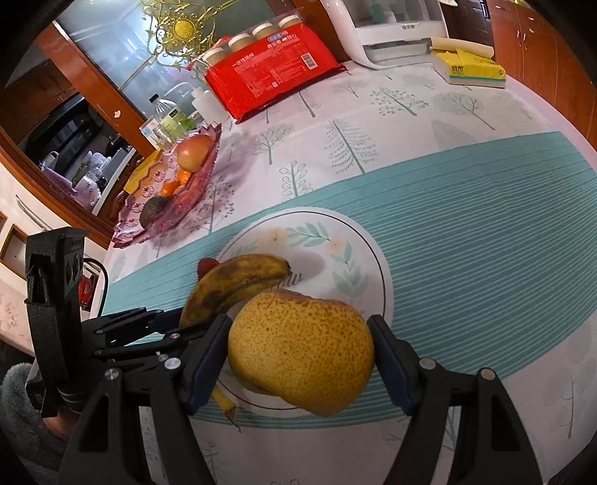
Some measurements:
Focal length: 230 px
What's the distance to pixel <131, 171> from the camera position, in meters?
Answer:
1.316 m.
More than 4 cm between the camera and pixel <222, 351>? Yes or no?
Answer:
Yes.
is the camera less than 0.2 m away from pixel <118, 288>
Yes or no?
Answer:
No.
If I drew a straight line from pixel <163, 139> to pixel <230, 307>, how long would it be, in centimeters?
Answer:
67.5 cm.
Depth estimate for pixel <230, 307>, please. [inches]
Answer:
6.8 in.
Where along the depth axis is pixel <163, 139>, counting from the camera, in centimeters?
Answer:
55.8 cm.
